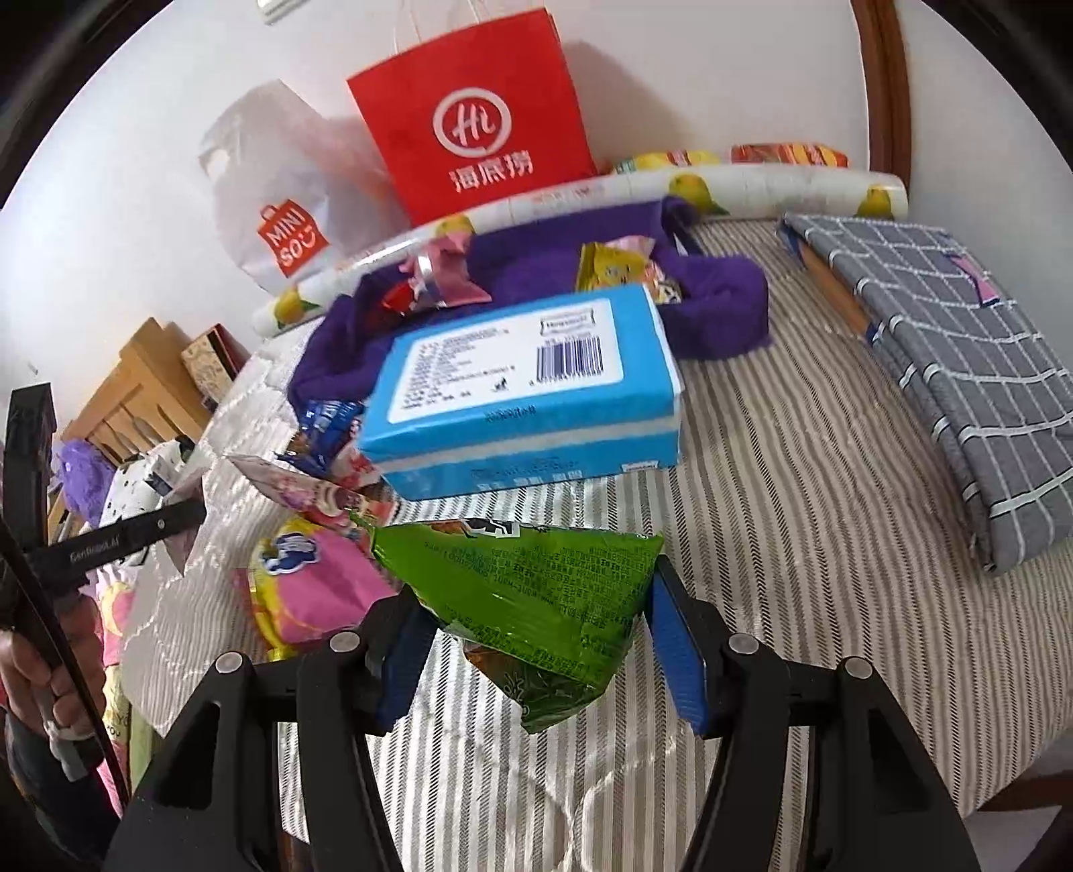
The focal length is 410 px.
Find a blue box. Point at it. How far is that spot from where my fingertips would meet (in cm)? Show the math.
Where the fingertips would meet: pixel (549, 569), depth: about 12.9 cm
Blue box: pixel (530, 390), depth: about 17.8 cm
Forward = object depth - fingertip depth = 17.8 - 12.9 = 4.9 cm
Right of the fingertips: about -0.8 cm
Down from the fingertips: about -6.5 cm
Distance = sqrt(forward^2 + right^2 + down^2) = sqrt(4.9^2 + (-0.8)^2 + (-6.5)^2) = 8.2 cm
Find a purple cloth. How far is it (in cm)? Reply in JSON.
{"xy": [711, 302], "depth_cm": 22.1}
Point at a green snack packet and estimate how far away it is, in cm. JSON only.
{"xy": [537, 591], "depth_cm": 9.5}
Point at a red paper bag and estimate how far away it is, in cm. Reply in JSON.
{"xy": [477, 121], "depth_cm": 32.7}
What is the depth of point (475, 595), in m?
0.09
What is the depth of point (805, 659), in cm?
12.9
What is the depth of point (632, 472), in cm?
20.7
